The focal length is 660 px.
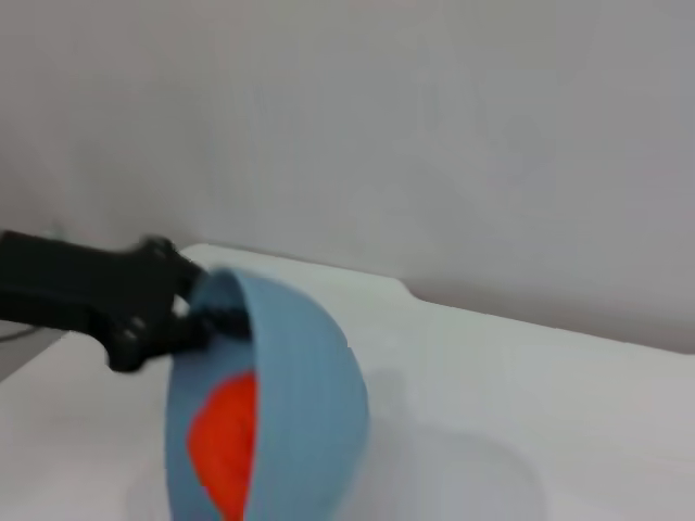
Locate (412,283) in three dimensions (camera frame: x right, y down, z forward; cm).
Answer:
(5.8, 2.2, 67.0)

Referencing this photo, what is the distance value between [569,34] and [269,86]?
0.276 m

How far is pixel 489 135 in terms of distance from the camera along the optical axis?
1.698ft

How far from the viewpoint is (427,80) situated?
51.7 cm

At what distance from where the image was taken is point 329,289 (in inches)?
27.23

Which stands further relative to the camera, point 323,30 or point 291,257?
point 291,257

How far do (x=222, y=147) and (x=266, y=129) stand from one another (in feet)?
0.253

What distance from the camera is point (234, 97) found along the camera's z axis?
0.645m

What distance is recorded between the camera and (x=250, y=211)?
747mm

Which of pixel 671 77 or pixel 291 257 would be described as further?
pixel 291 257

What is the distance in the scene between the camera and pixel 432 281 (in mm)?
651

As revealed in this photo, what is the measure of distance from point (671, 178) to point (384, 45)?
0.237 metres

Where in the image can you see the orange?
(223, 444)

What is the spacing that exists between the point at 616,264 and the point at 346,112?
260 millimetres

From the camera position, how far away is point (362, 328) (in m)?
0.620

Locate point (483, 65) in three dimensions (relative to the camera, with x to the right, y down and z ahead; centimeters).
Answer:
(9.4, -14.4, 48.5)

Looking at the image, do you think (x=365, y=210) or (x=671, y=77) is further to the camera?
(x=365, y=210)

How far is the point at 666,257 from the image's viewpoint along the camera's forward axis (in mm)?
512

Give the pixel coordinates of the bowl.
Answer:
(293, 401)
